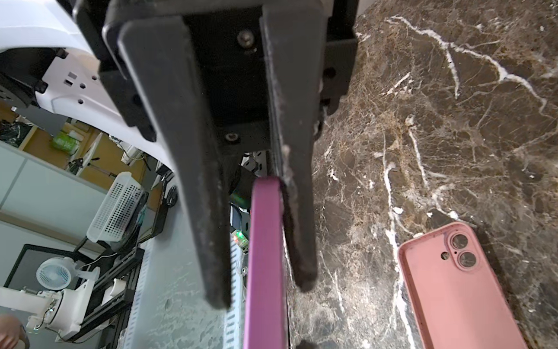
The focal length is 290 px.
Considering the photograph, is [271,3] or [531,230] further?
[531,230]

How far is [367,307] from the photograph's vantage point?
1.016 feet

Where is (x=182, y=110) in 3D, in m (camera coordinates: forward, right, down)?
(0.082, -0.027, -0.016)

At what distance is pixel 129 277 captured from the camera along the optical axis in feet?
2.678

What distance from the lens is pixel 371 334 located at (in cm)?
29.3

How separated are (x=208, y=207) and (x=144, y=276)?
0.778 m

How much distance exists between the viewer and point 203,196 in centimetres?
7.8

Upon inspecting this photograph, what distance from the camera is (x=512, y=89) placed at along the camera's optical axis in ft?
1.019

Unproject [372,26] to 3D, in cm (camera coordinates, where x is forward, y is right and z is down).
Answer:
(53.5, 16.7, -24.5)

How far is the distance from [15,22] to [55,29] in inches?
1.61

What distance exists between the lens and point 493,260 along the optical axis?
25.2 centimetres

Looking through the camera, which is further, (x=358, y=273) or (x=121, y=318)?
(x=121, y=318)

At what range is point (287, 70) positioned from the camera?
0.288 feet

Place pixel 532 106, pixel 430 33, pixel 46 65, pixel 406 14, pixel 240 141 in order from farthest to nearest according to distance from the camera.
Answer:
1. pixel 406 14
2. pixel 430 33
3. pixel 46 65
4. pixel 532 106
5. pixel 240 141

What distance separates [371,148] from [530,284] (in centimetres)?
22.7

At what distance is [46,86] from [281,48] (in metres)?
0.368

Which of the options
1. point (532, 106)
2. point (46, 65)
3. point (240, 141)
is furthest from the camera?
point (46, 65)

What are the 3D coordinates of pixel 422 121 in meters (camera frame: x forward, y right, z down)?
(0.369, 0.181, -0.061)

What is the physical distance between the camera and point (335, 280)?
352mm

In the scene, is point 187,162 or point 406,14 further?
point 406,14

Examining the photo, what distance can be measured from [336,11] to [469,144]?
270mm

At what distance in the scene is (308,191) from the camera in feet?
0.270

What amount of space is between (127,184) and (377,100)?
1.326 m
